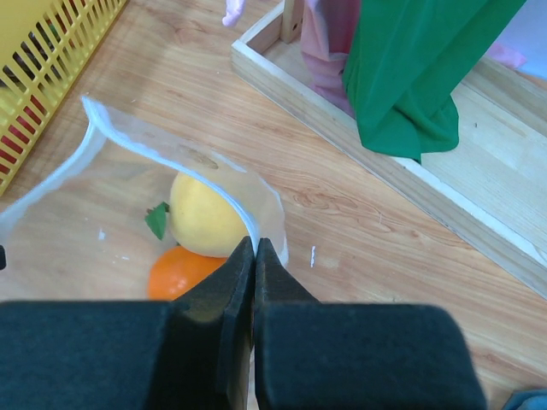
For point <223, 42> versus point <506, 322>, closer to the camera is point <506, 322>.
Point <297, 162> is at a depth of 17.5 inches.
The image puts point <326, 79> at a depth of 16.0 inches.
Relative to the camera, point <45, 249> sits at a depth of 15.0 inches.
